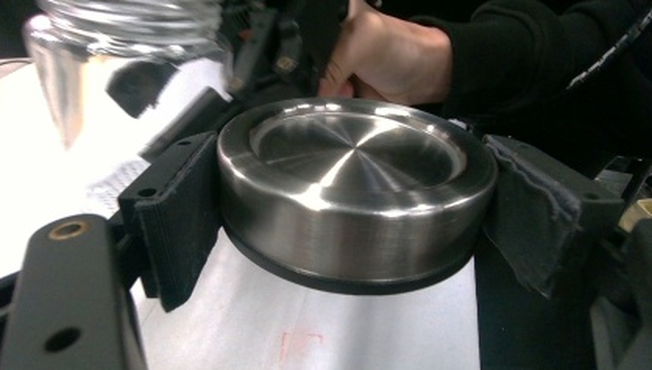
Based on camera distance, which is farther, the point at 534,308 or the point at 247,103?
the point at 534,308

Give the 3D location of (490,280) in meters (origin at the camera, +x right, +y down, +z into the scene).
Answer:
(0.115, 0.067, 0.236)

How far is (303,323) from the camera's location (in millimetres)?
211

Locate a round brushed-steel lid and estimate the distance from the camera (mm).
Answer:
[356,202], 73 mm

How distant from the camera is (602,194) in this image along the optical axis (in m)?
0.07

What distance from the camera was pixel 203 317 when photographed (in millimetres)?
213

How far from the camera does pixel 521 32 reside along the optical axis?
8.99 inches

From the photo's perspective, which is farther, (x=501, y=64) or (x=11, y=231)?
(x=11, y=231)

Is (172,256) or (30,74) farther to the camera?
(30,74)

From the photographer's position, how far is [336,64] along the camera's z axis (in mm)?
176

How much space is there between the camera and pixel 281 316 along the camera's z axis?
215 mm

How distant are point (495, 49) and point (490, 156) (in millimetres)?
170

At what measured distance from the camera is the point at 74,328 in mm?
48

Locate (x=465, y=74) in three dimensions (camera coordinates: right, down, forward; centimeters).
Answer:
(9.4, -7.5, 22.8)

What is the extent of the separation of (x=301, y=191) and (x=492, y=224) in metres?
0.06

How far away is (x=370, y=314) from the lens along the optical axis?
21.7 cm

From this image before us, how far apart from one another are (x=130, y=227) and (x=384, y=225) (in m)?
0.06

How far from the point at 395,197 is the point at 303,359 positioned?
15.9 centimetres
